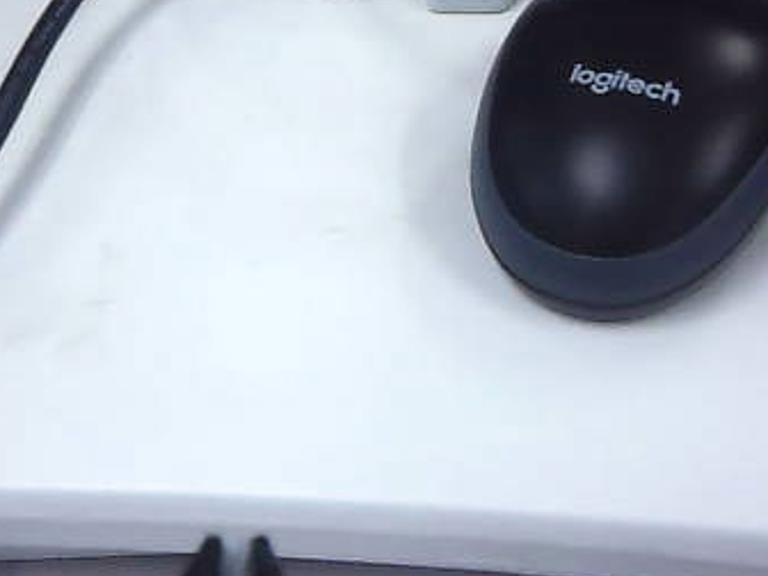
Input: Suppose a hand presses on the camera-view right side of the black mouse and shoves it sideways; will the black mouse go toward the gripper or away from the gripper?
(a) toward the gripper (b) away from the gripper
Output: (a) toward the gripper
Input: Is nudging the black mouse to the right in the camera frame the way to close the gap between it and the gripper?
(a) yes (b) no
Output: (b) no
